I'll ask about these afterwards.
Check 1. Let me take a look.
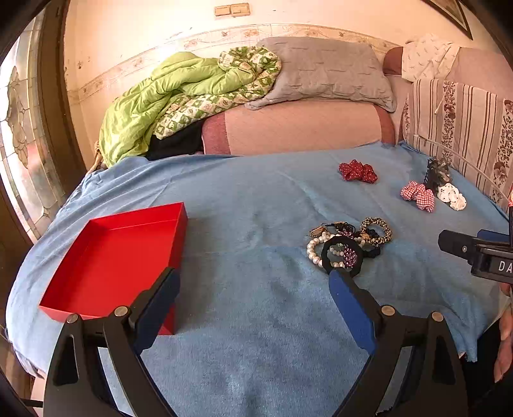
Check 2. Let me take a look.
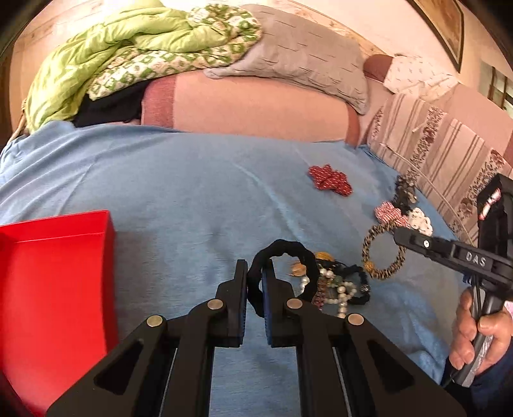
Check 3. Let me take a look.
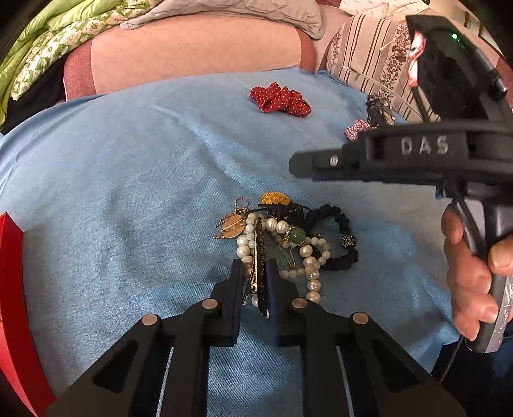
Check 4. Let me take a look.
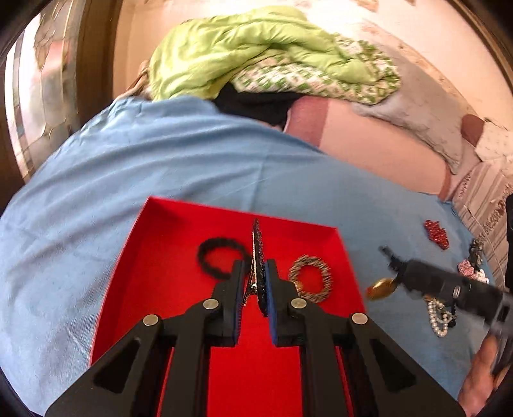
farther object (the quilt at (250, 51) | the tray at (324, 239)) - the quilt
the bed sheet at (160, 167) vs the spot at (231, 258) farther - the bed sheet at (160, 167)
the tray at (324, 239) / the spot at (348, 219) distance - 106 mm
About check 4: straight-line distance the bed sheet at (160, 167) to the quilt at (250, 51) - 469 mm
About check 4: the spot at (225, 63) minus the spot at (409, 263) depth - 337 mm
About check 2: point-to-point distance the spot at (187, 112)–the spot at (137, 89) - 188 mm
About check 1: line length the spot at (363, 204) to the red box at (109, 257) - 487 mm
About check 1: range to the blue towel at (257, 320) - 185 mm
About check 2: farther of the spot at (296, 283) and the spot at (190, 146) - the spot at (190, 146)
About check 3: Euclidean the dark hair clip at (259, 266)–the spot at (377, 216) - 150 mm
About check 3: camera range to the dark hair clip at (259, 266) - 117 mm
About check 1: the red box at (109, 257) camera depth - 272 mm
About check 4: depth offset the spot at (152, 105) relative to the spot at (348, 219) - 97 mm
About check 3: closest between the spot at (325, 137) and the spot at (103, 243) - the spot at (103, 243)
